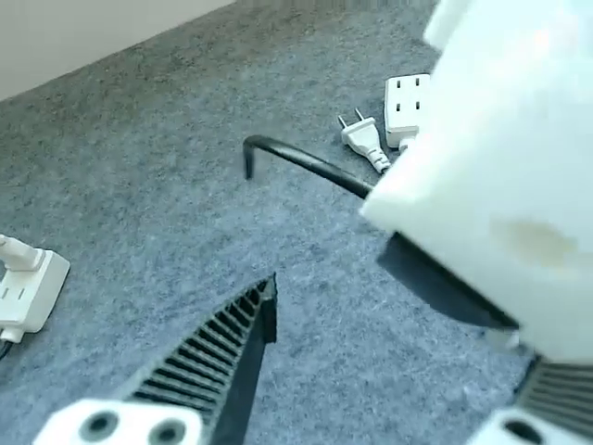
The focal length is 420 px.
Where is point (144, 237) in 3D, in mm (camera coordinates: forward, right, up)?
(277, -100, -10)

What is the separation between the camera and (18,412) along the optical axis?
0.755 feet

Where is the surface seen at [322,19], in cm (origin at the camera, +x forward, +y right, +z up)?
(36.8, 2.4, 17.9)

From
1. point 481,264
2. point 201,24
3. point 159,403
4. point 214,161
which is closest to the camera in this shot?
point 481,264

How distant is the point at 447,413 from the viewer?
0.19 metres

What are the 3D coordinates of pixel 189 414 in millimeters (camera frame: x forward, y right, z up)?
(74, -19, -34)

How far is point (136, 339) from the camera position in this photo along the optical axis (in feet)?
0.78

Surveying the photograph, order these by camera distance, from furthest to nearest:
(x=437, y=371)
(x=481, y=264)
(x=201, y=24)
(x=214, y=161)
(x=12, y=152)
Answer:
1. (x=201, y=24)
2. (x=12, y=152)
3. (x=214, y=161)
4. (x=437, y=371)
5. (x=481, y=264)

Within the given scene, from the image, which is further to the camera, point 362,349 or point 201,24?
point 201,24

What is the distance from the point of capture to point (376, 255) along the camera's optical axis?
0.767 ft

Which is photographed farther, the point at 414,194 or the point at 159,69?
the point at 159,69

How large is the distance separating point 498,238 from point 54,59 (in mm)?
459

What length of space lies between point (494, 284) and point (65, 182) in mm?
337

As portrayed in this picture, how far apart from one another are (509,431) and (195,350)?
6.5 centimetres

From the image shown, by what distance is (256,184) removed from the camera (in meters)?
0.28

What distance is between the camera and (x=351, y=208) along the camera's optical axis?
25.5cm

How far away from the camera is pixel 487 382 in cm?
18.9

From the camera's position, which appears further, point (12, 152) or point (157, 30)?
point (157, 30)

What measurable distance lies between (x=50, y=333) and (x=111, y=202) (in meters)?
0.10

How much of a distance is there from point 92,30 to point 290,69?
20.2 centimetres

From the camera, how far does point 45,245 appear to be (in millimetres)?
293

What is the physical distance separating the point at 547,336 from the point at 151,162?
0.982ft

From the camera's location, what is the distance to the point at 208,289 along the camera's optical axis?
0.24 meters
